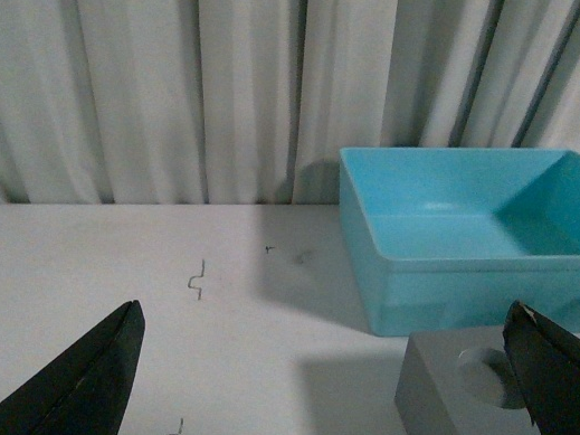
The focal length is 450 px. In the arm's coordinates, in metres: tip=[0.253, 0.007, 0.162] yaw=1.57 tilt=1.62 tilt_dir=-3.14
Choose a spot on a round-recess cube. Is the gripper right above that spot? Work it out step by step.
Round-recess cube: at (454, 400)
Going straight down, the gripper lands: below the image
Offset right in the image: about 0.110 m
Offset up in the image: about 0.111 m
Image right, in the arm's axes = (cos(yaw), sin(yaw)) = (cos(1.57), sin(1.57)) = (0.001, 1.000)
Image up, in the arm's axes = (-sin(yaw), cos(yaw)) = (-1.000, 0.001)
Move = offset right * image right + offset up * image up = 0.110 * (0.001, 1.000) + 0.111 * (-1.000, 0.001) = (-0.111, 0.110) m
Goal = tip + move = (0.253, 0.007) + (-0.111, 0.110) = (0.142, 0.117) m
Length of the move = sqrt((-0.111)^2 + 0.110^2) = 0.156 m
Lined up (within 0.02 m)? 0.156 >= 0.02, so no
